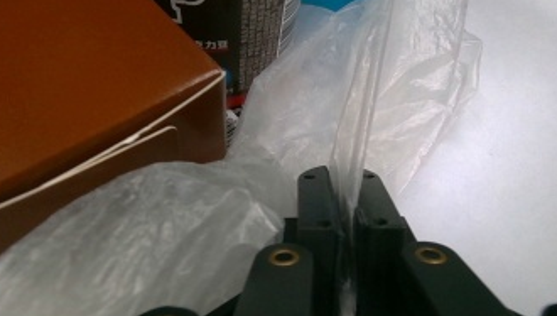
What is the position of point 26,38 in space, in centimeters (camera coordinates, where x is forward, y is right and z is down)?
(6.8, -4.4, -2.1)

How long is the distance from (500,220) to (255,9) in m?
0.106

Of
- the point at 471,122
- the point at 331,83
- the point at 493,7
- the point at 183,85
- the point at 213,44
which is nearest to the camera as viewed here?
the point at 183,85

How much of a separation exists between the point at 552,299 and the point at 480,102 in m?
0.082

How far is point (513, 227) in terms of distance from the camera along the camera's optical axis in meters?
0.122

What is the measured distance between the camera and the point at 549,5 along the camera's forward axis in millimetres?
202

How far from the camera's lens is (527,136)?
0.146 m

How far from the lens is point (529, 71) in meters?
0.168

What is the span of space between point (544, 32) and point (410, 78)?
121 millimetres

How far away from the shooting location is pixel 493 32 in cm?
18.0

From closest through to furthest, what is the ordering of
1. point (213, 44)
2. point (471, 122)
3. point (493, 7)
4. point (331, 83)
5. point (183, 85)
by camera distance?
1. point (183, 85)
2. point (213, 44)
3. point (331, 83)
4. point (471, 122)
5. point (493, 7)

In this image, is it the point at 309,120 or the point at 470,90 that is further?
the point at 470,90

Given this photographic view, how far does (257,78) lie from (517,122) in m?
0.116

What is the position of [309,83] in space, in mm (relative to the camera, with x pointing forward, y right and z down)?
(121, 10, -24)

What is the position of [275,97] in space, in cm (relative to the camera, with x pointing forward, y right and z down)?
(11.4, -0.1, -1.9)

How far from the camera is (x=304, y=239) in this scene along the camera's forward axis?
0.072m

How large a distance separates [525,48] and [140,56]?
188 millimetres

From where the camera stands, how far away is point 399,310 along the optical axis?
0.225 feet

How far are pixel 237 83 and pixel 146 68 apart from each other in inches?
2.05

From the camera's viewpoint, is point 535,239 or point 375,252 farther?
point 535,239

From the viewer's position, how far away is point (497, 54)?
17.1 centimetres

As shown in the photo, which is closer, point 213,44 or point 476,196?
point 213,44

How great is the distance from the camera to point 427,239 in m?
0.115
